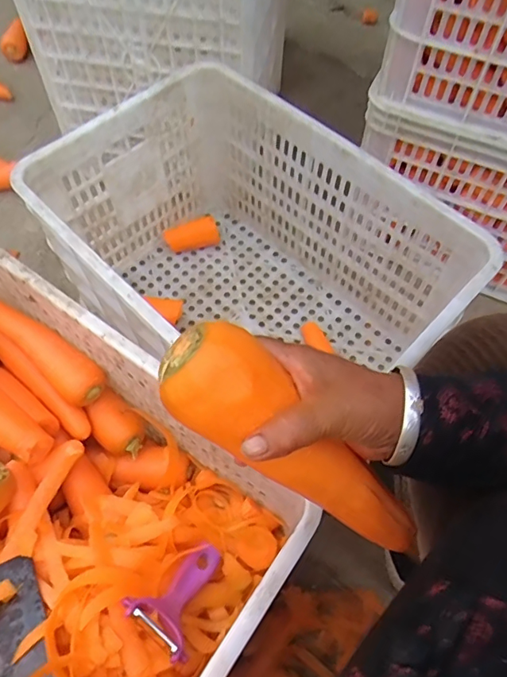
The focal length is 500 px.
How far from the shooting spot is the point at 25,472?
0.525 metres

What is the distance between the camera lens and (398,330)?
2.531 feet

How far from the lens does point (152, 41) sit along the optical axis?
26.42 inches

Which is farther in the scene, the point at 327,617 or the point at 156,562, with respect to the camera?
the point at 327,617

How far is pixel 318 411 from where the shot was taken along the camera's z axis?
0.857 ft

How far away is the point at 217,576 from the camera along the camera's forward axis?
1.741 feet

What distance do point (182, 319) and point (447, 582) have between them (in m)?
0.621

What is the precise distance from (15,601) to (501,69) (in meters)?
0.711

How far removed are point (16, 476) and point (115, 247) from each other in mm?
399

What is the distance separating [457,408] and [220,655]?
25.4cm

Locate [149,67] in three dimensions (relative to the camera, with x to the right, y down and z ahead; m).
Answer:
(-0.145, -0.378, 0.702)

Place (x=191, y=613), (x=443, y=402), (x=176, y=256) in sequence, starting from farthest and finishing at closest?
1. (x=176, y=256)
2. (x=191, y=613)
3. (x=443, y=402)

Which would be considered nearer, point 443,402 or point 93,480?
point 443,402

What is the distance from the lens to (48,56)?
70.7cm

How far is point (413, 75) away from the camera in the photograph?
1.921 feet

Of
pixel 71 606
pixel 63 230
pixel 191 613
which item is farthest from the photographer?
pixel 63 230

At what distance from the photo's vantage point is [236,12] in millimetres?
615

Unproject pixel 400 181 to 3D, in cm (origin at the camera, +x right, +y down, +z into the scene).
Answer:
(16.9, -18.1, 57.6)

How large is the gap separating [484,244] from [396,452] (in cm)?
35.0

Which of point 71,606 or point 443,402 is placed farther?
point 71,606

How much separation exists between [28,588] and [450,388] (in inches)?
16.81

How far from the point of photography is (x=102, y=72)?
28.37 inches

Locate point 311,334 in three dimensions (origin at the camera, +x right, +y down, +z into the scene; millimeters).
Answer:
(88, -6, 763)
